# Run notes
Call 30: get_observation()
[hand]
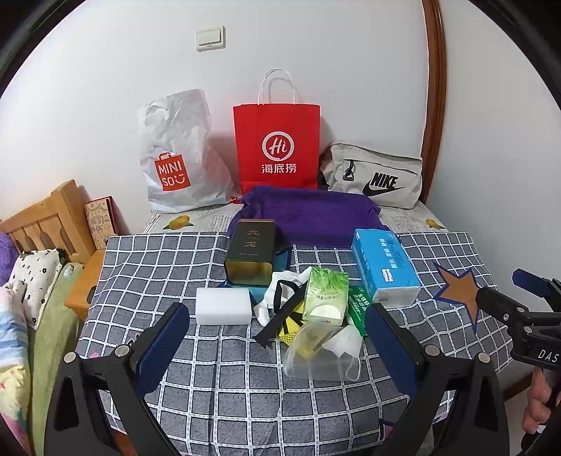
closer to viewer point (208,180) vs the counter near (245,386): the counter near (245,386)
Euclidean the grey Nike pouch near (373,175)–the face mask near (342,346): 488 mm
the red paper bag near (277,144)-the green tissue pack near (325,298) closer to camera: the green tissue pack
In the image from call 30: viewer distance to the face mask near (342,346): 254 mm
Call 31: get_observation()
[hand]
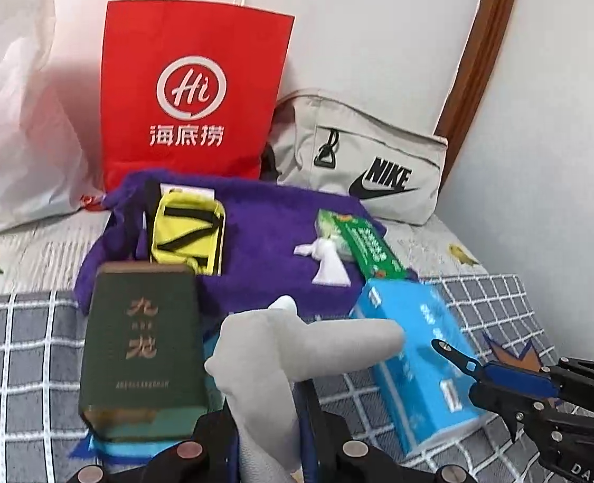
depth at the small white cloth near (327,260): 353 mm
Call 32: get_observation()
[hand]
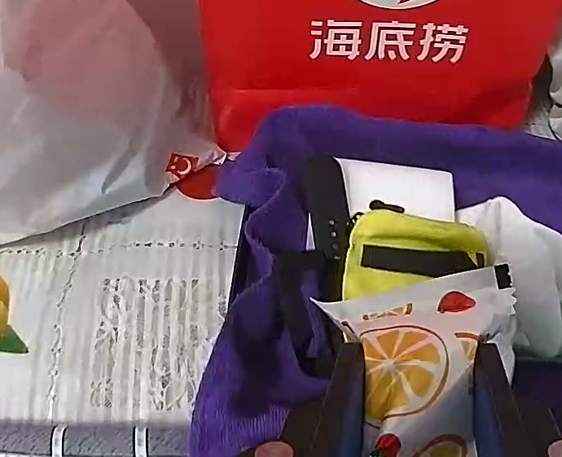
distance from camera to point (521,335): 214 mm
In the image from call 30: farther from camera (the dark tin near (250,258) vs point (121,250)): point (121,250)
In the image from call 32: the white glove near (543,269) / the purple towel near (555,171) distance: 131 mm
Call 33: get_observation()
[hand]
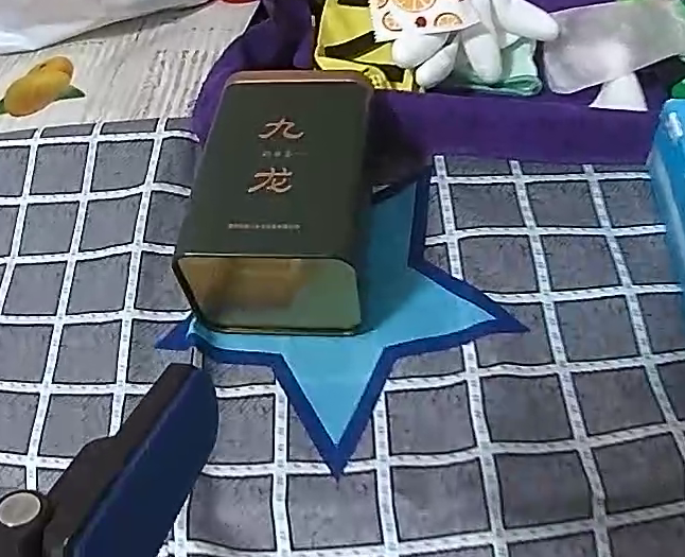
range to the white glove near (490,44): 365 mm
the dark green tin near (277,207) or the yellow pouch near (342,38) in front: the dark green tin
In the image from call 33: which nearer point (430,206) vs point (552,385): point (552,385)
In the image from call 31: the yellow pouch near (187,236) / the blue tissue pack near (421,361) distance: 236 mm
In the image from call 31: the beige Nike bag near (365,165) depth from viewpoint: 487 mm
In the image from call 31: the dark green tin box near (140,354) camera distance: 165 mm
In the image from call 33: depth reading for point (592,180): 343 mm
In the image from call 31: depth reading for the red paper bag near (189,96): 360 mm
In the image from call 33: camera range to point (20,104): 431 mm
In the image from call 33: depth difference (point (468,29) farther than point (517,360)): 77 mm
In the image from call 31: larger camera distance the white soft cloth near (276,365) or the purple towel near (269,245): the purple towel
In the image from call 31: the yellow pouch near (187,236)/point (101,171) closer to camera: the yellow pouch near (187,236)
